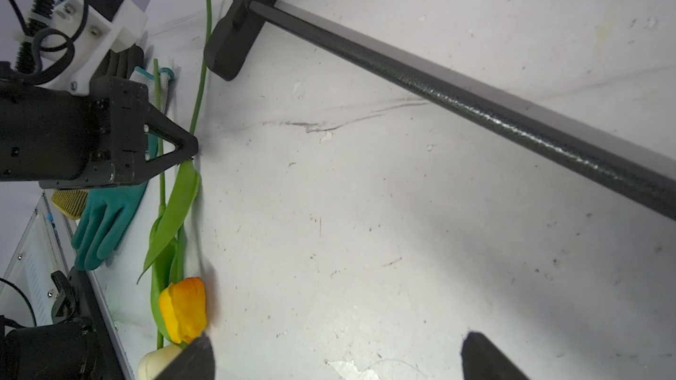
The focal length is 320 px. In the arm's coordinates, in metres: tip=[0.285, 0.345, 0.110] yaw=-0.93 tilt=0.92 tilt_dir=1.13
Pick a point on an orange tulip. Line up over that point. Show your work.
Orange tulip: pixel (183, 300)
Where the gripper would land: (427, 321)
Gap right in the picture ≈ -0.184 m
Gap up in the picture ≈ 0.004 m
Picture right, in the arm's axes = (cos(yaw), sin(yaw)) = (cos(-0.93), sin(-0.93)) = (0.598, -0.802)
Picture up, in the arm's axes = (-sin(yaw), cos(yaw)) = (0.802, 0.598)
Move = gap right * picture right + gap up * picture up = -0.184 * (0.598, -0.802) + 0.004 * (0.802, 0.598) = (-0.107, 0.150) m
Goal = tip + move = (0.285, 0.345) + (-0.107, 0.150) = (0.178, 0.495) m
Distance to move = sqrt((-0.107)^2 + 0.150^2) = 0.184 m
Already lined up (within 0.02 m)? 0.184 >= 0.02, so no
